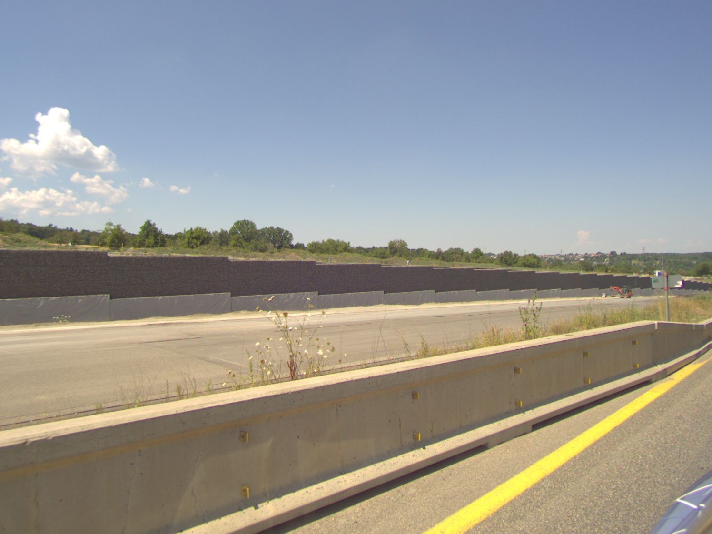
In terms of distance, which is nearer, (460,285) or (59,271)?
(59,271)

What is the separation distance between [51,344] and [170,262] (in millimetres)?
16821

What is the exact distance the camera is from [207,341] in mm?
21011

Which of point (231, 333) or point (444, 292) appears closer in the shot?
point (231, 333)

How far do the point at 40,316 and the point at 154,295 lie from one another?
7.70 meters

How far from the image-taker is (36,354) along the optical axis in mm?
16474

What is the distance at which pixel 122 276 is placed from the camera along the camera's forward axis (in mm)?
32995

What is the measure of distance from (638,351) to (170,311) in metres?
33.8

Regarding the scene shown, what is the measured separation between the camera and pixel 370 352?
1854 centimetres

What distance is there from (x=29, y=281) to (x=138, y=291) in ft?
23.4

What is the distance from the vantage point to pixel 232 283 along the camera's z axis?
130 ft

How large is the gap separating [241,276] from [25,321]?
54.4 ft

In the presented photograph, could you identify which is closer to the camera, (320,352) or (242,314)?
(320,352)

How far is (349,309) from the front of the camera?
4423cm

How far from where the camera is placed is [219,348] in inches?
740

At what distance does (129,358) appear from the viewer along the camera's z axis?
16.0 meters

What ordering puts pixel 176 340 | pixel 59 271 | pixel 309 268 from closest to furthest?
pixel 176 340, pixel 59 271, pixel 309 268

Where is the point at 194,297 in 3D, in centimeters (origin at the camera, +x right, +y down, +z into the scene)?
(-1294, 233, 3683)

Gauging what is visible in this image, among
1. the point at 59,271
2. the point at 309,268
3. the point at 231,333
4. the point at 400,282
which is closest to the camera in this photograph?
the point at 231,333

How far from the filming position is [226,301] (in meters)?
39.0

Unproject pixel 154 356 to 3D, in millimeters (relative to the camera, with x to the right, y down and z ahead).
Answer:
(-7235, 3113, 16429)

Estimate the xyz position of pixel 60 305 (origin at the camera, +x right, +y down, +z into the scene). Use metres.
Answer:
(-19.69, 2.47, 29.78)

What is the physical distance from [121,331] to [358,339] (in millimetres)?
12809
